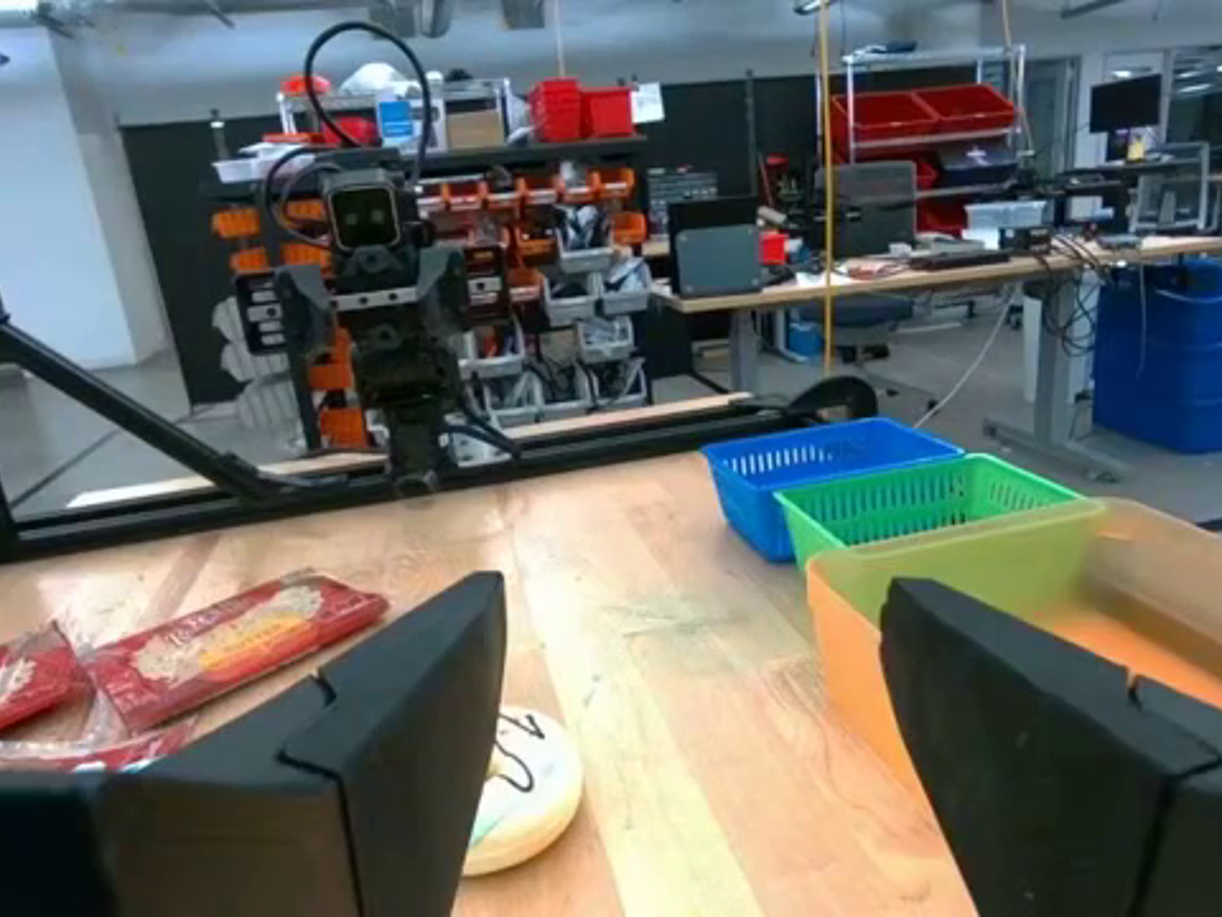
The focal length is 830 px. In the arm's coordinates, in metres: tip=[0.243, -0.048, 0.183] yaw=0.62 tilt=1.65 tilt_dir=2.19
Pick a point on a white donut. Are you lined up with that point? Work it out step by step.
White donut: pixel (518, 775)
Going straight down, the gripper lands: below the picture
Error right in the picture ~ -0.065 m
Error up in the picture ~ 0.181 m
Picture right, in the arm's axes = (cos(yaw), sin(yaw)) = (cos(0.62), sin(0.62)) = (0.814, 0.581)
Picture up, in the arm's axes = (-sin(yaw), cos(yaw)) = (-0.581, 0.814)
Move = error right * picture right + error up * picture up = -0.065 * (0.814, 0.581) + 0.181 * (-0.581, 0.814) = (-0.158, 0.110) m
Target = tip + move = (0.243, -0.048) + (-0.158, 0.110) = (0.085, 0.062) m
Length of the move = sqrt((-0.158)**2 + 0.110**2) = 0.193 m
Lined up (within 0.02 m)? 0.193 >= 0.02, so no
